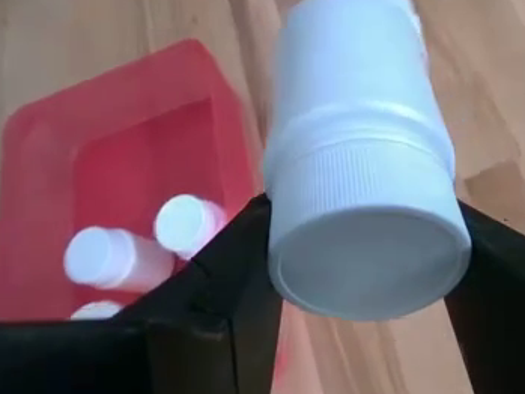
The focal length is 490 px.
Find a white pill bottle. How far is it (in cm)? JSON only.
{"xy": [369, 242], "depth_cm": 8.1}
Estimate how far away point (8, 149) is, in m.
0.383
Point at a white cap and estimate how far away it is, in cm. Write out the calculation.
Position in the image: (185, 223)
Endpoints: (163, 245), (207, 202)
Apparent size = √((207 − 163)² + (245 − 202)²) = 62 px
Actual size ≈ 3.7 cm
Distance from the camera = focal length × actual size ÷ apparent size = 490 × 3.7 ÷ 62 = 29.2 cm
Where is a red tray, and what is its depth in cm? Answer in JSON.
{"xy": [133, 139], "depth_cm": 43.4}
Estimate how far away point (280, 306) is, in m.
0.092
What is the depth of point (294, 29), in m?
0.123
